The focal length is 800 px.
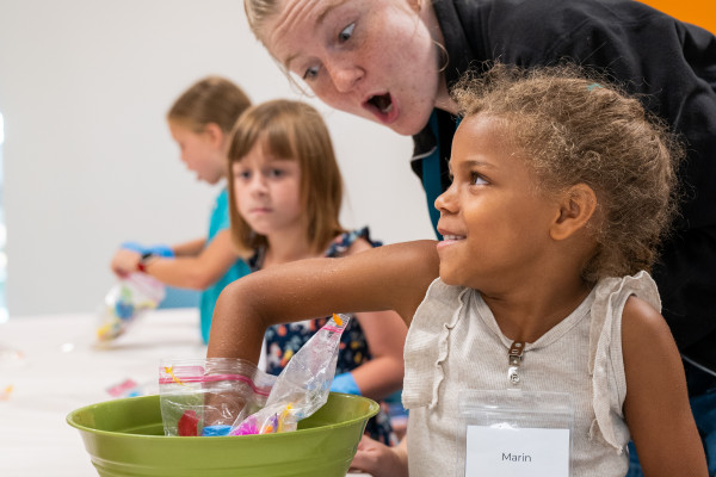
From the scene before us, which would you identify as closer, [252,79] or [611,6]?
[611,6]

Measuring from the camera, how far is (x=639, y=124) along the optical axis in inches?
33.4

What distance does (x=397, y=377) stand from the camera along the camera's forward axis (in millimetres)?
1515

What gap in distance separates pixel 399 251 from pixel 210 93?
1.70 metres

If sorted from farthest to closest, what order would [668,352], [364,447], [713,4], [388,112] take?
[713,4]
[388,112]
[364,447]
[668,352]

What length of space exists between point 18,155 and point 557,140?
379 cm

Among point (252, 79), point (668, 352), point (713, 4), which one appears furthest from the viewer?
point (252, 79)

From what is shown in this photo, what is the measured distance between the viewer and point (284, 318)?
0.94 m

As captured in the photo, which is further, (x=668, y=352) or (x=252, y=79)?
(x=252, y=79)

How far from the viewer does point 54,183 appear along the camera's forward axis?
4.09 m

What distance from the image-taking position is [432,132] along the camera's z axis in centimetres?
127

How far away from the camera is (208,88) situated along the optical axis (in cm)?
250

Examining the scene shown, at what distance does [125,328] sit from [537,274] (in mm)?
1631

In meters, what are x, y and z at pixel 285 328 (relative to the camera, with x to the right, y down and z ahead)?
(-0.15, 0.19, 1.68)

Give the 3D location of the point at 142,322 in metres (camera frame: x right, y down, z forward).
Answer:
(-0.70, 0.28, 2.63)

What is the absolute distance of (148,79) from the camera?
4.03 meters

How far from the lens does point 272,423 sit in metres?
0.77

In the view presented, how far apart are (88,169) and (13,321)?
5.18 ft

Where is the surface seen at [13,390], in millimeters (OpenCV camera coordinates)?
(-697, 308, 1628)

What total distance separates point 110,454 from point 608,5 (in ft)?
2.80

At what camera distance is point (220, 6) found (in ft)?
12.9

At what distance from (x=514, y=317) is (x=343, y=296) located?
193 mm

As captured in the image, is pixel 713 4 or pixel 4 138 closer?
pixel 713 4
